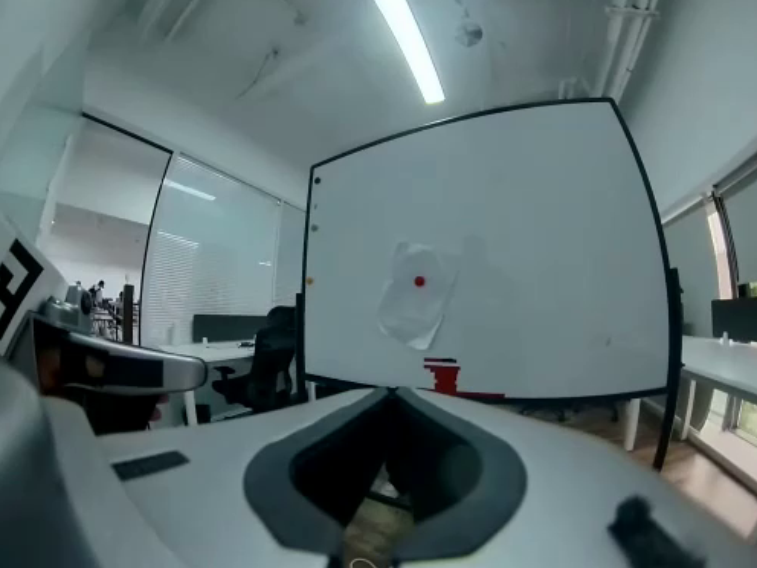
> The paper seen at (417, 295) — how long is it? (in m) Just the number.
0.303
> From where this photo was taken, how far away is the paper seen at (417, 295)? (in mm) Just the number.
675
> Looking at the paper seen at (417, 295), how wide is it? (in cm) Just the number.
19.8
